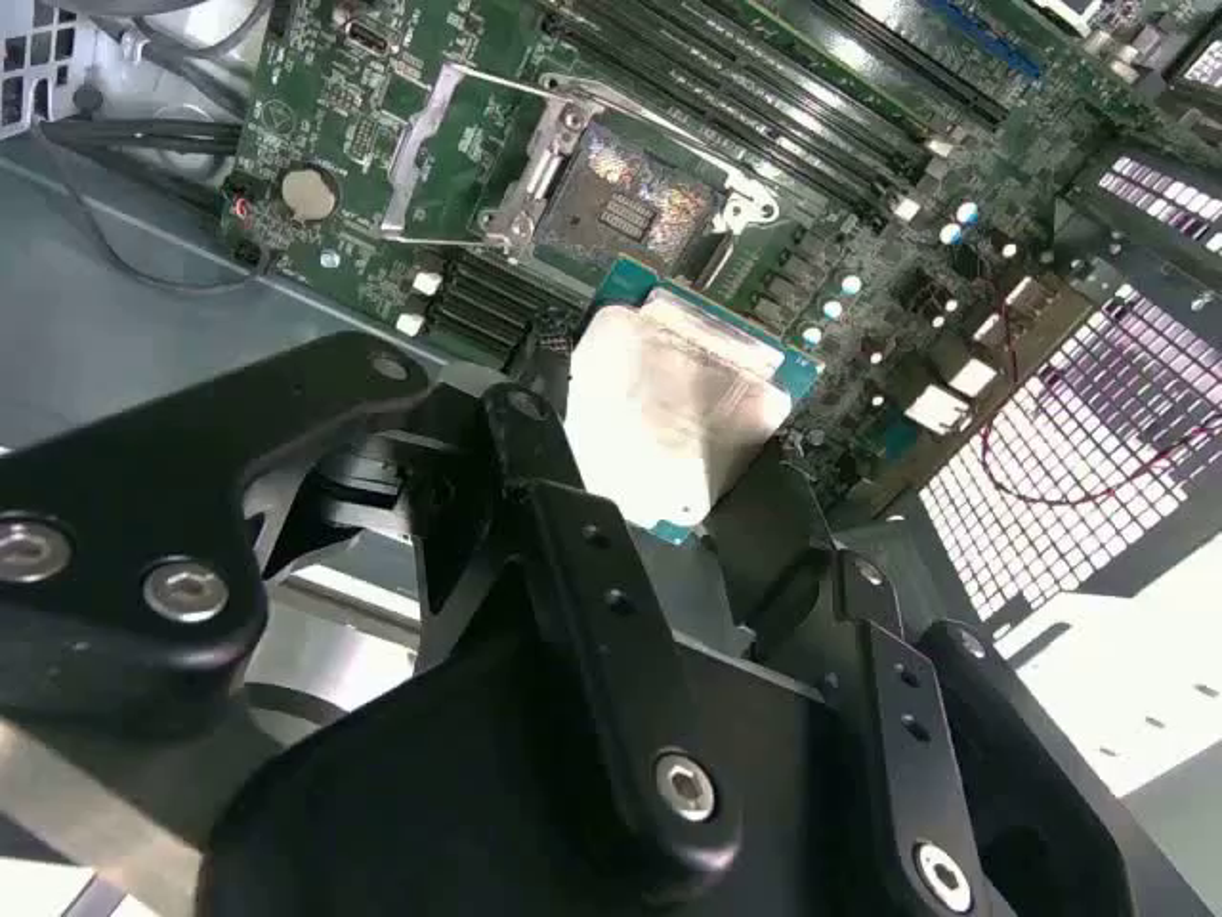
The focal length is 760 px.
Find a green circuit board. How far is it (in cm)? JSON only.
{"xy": [875, 115], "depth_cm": 27.2}
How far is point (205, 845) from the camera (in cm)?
5.3
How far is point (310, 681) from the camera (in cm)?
36.9
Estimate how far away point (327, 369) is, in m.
0.095
